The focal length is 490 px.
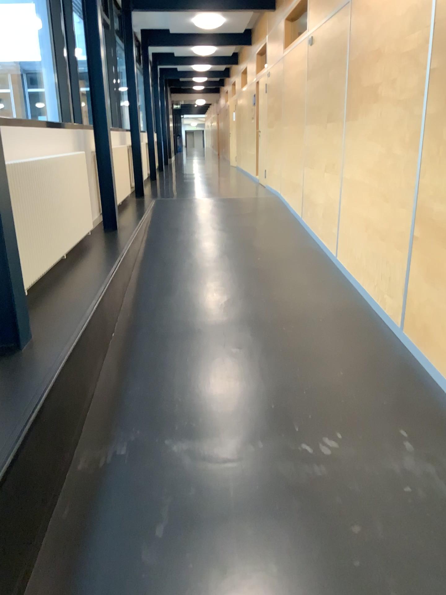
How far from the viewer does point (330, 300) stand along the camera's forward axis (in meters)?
4.05

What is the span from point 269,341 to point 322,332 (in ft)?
1.35

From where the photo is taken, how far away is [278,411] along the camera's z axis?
2686 mm

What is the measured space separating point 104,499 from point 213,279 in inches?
106

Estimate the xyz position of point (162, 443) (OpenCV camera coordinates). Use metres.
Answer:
(-0.29, 0.76, 2.43)

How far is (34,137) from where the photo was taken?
3.49 meters

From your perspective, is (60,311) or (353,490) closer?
(353,490)

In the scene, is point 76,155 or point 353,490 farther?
point 76,155

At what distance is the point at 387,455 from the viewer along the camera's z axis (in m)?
2.33

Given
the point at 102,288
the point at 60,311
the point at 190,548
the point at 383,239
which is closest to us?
the point at 190,548

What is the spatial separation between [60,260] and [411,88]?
279cm

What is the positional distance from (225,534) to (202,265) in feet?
10.7

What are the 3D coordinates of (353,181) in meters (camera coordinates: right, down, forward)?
(1.14, -0.95, 4.28)

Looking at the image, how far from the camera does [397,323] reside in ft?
11.6

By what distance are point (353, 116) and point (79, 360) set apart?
310 centimetres

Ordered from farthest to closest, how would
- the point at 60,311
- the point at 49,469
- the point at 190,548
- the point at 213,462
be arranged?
the point at 60,311
the point at 213,462
the point at 49,469
the point at 190,548

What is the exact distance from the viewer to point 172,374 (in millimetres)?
3059

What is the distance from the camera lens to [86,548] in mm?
1838

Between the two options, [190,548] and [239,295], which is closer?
[190,548]

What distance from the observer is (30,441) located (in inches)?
70.8

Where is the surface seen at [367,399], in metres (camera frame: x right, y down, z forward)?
(0.82, 0.62, 2.78)

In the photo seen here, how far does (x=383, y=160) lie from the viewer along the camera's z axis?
3.61 meters

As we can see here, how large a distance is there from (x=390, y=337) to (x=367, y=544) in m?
1.86
